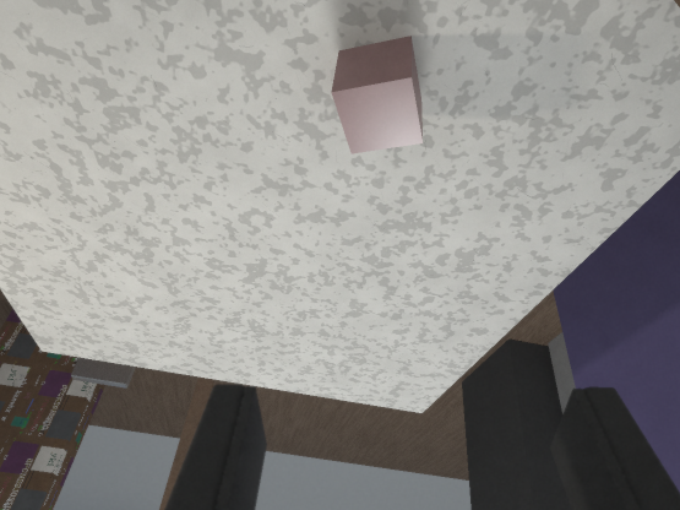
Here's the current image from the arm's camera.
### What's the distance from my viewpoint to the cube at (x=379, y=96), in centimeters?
24.7 cm or so.

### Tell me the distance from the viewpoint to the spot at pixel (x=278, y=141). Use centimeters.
It's about 33.3 cm away.

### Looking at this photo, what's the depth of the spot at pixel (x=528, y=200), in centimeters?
The spot at pixel (x=528, y=200) sits about 35.5 cm away.

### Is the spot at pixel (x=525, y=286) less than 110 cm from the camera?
yep

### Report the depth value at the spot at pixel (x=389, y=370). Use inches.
About 24.4 in from the camera.

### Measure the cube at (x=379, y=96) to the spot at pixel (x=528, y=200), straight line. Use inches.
It's about 6.7 in.

